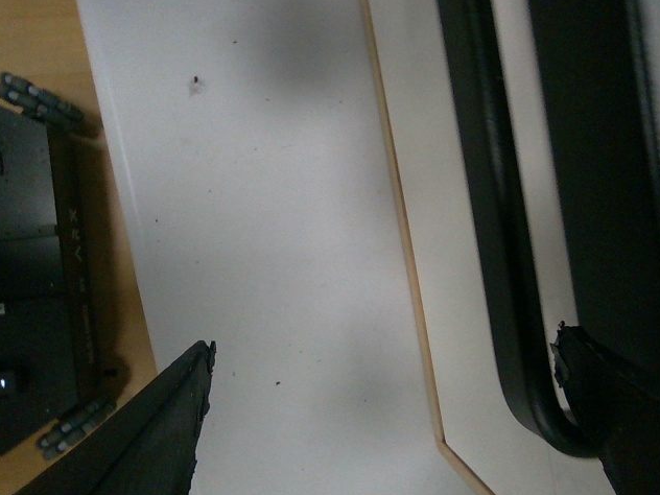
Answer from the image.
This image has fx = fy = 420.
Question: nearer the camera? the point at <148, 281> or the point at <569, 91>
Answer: the point at <569, 91>

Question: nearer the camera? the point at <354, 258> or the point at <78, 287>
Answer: the point at <354, 258>

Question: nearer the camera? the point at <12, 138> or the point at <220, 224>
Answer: the point at <220, 224>

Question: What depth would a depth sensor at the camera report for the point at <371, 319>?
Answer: ~26.0 centimetres

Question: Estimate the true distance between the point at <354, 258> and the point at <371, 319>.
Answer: ~3.9 centimetres

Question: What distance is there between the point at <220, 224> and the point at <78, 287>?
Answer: ~72.4 centimetres

